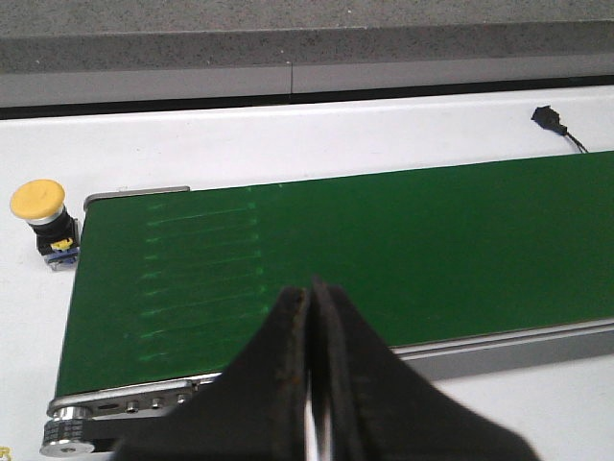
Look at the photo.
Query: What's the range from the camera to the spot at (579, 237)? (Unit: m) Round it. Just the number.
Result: 0.36
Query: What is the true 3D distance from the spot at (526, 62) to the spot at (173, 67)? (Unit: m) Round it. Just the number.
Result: 0.41
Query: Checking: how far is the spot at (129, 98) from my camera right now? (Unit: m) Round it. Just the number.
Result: 0.53
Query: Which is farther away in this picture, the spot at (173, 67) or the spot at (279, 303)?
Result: spot at (173, 67)
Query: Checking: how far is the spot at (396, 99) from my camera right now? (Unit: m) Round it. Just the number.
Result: 0.57
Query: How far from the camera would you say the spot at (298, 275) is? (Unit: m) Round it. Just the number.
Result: 0.33
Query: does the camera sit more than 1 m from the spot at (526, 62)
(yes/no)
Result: No
